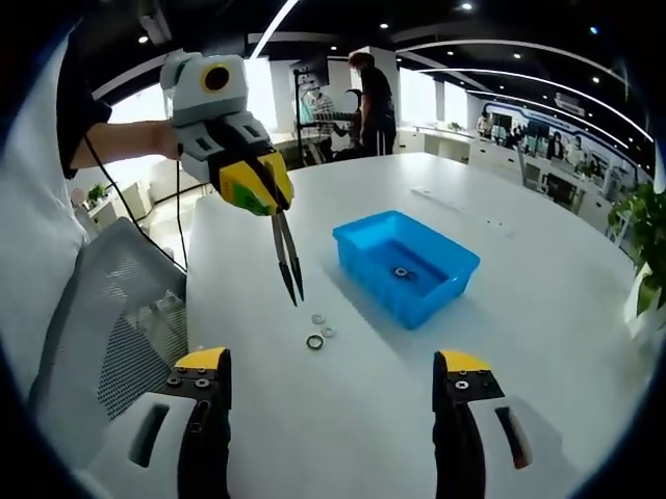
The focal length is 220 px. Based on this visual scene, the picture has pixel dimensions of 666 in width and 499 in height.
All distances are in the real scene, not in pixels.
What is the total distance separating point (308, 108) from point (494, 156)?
80.19 inches

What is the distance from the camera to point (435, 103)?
13.469ft

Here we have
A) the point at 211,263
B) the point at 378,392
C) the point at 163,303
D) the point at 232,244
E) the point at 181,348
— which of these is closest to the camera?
the point at 378,392

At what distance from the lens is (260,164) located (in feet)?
0.48

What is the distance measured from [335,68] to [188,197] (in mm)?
3860

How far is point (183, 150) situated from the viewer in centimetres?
13.0

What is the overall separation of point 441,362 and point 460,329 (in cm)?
10.9

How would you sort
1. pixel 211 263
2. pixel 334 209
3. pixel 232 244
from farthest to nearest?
pixel 334 209 → pixel 232 244 → pixel 211 263

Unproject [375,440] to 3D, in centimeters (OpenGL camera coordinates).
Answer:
(3.3, -15.0, -12.8)

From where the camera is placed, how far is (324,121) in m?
1.81

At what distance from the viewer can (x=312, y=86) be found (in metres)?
1.54

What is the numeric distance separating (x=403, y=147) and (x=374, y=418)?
3692mm

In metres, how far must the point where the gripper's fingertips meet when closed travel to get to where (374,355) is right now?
0.09

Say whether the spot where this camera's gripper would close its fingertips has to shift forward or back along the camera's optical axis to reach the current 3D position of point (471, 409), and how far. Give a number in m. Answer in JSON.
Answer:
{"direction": "back", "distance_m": 0.056}

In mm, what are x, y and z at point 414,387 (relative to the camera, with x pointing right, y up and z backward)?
(73, -122, -165)

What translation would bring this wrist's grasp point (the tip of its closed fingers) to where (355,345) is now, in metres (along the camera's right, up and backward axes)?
(0.017, -0.032, -0.085)

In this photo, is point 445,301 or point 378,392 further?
point 445,301

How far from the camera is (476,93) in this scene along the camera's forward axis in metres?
3.94

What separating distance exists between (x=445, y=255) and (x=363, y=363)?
18.0 centimetres

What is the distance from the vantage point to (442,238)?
0.27 metres

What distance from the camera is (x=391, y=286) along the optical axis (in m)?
0.22

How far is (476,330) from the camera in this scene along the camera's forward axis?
20.4 centimetres

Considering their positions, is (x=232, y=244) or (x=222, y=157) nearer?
(x=222, y=157)

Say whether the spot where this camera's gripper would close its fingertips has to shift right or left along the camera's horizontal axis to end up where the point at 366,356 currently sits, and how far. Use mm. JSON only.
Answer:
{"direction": "right", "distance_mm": 28}

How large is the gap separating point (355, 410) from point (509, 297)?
0.25 metres

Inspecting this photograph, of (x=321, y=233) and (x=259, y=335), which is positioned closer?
(x=259, y=335)

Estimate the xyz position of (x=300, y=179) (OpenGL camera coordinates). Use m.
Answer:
(-0.117, 0.255, -0.712)
